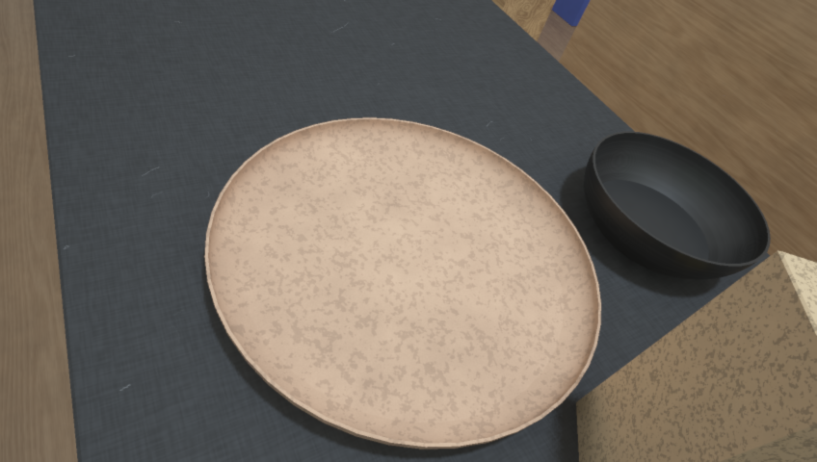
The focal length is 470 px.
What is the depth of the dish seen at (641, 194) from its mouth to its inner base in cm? About 4.1 cm.
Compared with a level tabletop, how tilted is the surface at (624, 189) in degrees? About 0 deg.
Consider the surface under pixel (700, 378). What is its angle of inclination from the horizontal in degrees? About 90 deg.
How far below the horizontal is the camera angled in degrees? About 47 deg.
